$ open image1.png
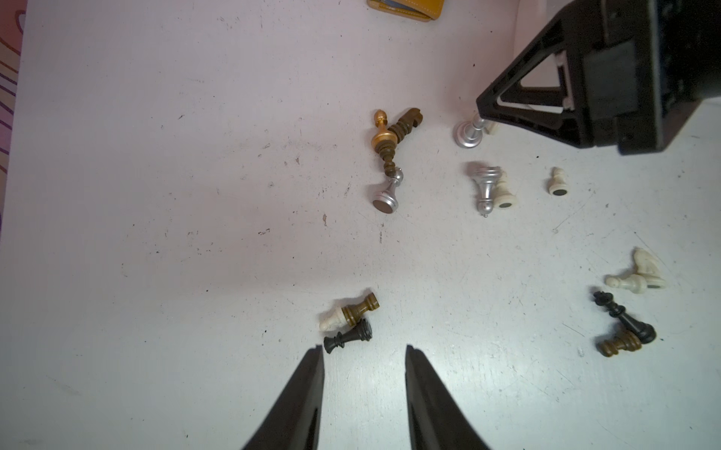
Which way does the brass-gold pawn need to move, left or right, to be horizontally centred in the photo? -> Left
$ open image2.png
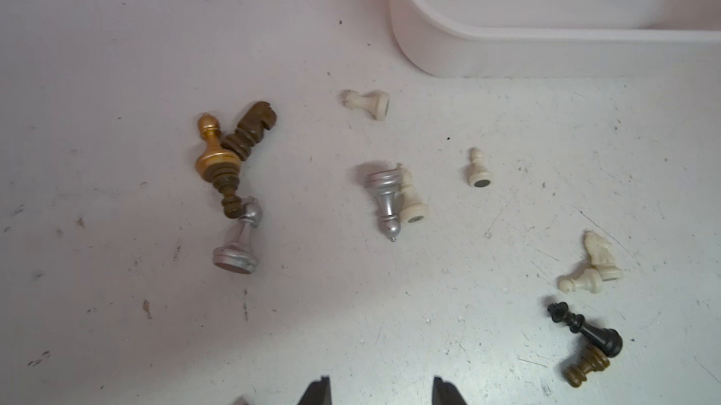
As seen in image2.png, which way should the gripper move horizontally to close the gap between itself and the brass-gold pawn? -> Right
